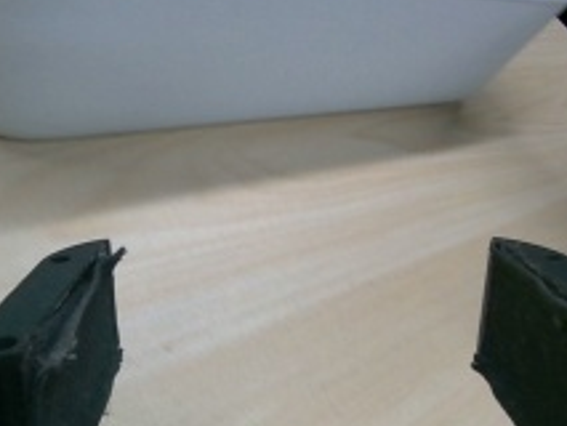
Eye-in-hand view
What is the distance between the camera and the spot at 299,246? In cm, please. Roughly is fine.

I'd say 23 cm.

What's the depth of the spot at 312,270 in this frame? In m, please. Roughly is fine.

Maybe 0.22 m.

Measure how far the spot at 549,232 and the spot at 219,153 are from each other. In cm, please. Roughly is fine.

The distance is about 20 cm.

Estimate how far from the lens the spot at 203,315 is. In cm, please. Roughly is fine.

The camera is 19 cm from the spot at 203,315.

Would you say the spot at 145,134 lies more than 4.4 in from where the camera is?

yes

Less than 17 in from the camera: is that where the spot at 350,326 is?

yes

